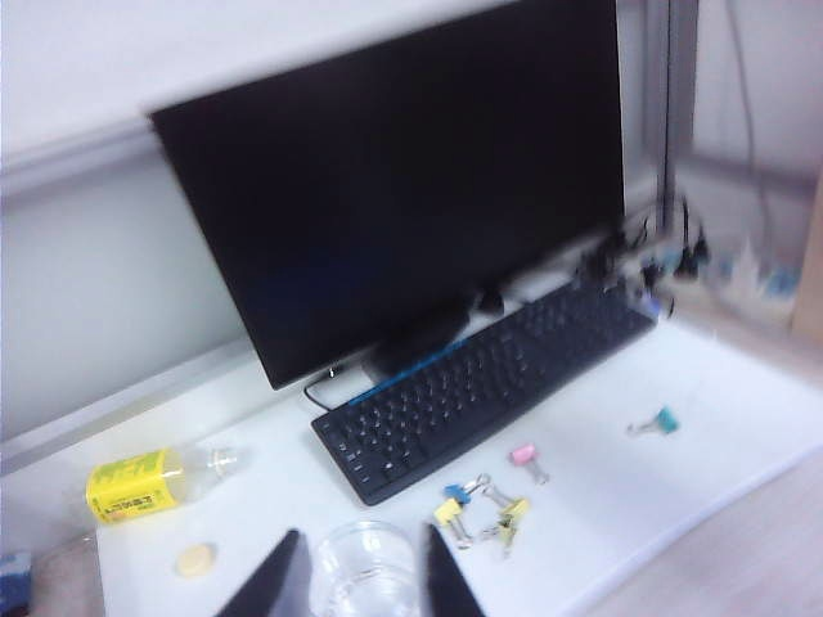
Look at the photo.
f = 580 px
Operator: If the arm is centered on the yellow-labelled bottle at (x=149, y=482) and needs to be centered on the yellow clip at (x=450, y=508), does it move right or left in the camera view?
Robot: Right.
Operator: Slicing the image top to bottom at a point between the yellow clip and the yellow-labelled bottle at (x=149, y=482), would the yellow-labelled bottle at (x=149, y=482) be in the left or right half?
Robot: Left.
